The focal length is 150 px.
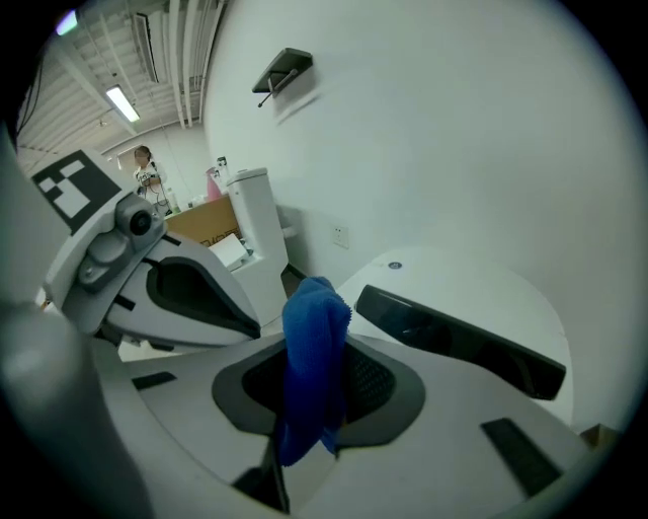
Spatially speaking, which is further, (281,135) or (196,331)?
(281,135)

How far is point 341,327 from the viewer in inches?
3.49

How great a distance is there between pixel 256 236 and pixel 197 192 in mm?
4106

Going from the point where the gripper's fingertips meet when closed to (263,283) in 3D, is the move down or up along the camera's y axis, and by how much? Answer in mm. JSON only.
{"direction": "down", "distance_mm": 57}

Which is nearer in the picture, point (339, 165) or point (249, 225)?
point (339, 165)

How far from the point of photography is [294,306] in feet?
0.305

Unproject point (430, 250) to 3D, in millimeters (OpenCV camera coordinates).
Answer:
(214, -17, 266)

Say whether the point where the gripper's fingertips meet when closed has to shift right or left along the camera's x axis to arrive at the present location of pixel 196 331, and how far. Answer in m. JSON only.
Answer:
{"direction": "left", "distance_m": 0.072}

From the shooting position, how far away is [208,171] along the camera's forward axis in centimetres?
74.7

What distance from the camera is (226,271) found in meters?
0.124

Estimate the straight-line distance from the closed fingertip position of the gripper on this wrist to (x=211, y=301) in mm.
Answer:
88

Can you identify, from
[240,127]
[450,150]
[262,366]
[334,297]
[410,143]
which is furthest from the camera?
[240,127]

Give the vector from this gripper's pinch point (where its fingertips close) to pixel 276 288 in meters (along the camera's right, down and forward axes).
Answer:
(-0.220, 0.092, 0.634)

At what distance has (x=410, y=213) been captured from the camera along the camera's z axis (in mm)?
329

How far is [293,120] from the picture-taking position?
0.472 metres

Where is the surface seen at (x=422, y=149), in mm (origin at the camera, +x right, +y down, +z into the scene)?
(207, -226, 243)

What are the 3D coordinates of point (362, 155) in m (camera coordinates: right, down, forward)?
(0.107, -0.274, 0.353)

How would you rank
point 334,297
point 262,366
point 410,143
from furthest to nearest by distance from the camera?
point 410,143, point 334,297, point 262,366

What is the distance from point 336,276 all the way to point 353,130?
1.839ft

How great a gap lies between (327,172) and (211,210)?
0.688m

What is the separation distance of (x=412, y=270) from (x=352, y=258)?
34.7 cm

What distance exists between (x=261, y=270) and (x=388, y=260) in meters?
0.543

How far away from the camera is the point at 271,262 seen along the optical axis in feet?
2.178

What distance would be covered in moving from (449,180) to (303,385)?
0.382 metres

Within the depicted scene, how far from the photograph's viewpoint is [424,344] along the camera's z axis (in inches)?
5.47

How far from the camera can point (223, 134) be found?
1282mm

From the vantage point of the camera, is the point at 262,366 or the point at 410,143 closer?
the point at 262,366
